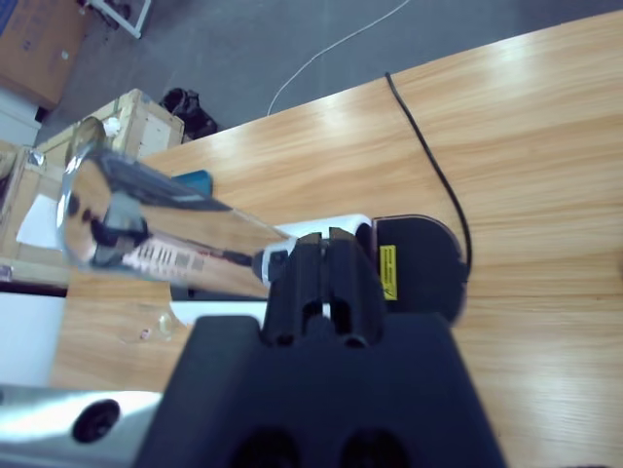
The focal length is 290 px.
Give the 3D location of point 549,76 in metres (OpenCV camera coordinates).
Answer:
(0.304, -0.226, 0.373)

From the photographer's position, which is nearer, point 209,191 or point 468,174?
point 468,174

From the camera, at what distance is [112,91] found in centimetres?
280.8

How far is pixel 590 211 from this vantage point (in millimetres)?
322

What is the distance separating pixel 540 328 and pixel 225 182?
568 millimetres

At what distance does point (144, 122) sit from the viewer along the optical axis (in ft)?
4.262

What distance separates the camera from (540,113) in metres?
0.368

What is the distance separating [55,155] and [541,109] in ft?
7.298

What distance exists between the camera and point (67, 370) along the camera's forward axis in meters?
0.699

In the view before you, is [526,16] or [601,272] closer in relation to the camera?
[601,272]

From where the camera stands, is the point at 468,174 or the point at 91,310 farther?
the point at 91,310

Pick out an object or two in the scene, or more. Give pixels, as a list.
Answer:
- held glass (145, 228)
- black cable (429, 156)

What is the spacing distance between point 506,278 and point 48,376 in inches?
44.18

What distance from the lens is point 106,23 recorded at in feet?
11.205

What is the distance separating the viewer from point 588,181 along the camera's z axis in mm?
328

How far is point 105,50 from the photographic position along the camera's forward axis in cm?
318.9

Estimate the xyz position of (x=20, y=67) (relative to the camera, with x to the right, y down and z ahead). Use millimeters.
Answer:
(-3569, -2152, 3243)

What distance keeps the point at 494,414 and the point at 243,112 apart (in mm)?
1938
